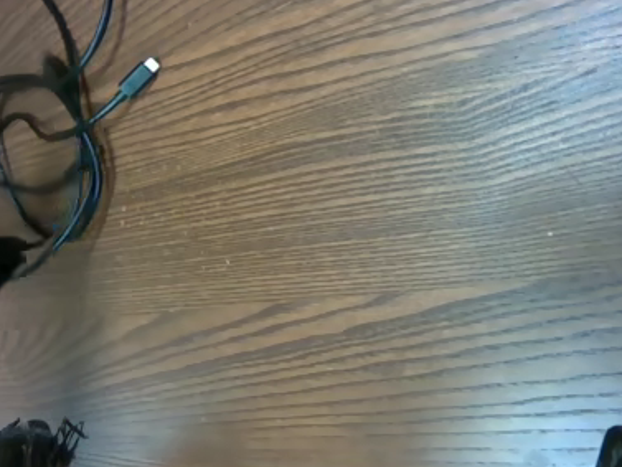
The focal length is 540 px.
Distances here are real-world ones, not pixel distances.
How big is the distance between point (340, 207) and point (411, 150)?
0.168 ft

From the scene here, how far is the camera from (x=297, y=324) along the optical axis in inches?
12.87

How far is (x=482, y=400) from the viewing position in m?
0.272

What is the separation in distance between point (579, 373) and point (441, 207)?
10.3 cm

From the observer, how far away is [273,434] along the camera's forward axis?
0.355 meters

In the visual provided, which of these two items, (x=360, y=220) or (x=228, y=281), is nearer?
(x=360, y=220)

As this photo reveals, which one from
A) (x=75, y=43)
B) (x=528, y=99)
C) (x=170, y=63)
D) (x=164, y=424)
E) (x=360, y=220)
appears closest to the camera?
(x=528, y=99)

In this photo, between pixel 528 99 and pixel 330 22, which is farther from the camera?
pixel 330 22

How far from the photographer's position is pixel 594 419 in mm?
244

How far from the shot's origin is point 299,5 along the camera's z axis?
288 millimetres

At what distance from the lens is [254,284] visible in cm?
33.9

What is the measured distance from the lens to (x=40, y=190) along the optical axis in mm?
438

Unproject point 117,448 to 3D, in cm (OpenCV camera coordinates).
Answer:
(-16.1, 18.0, 44.9)

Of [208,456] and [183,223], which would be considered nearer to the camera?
[183,223]

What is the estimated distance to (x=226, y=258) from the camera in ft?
1.139

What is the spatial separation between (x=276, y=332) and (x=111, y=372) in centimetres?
17.6

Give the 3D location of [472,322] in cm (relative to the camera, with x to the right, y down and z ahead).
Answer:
(8.3, 4.6, 26.8)

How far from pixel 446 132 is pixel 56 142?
0.988 feet

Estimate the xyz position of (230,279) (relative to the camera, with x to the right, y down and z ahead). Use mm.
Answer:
(-52, 30, 349)

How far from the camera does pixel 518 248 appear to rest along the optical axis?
250 mm

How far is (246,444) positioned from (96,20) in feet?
1.002

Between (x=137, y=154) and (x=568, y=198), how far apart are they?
0.273m

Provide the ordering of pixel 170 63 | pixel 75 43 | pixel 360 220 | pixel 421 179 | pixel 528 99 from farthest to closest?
pixel 75 43, pixel 170 63, pixel 360 220, pixel 421 179, pixel 528 99
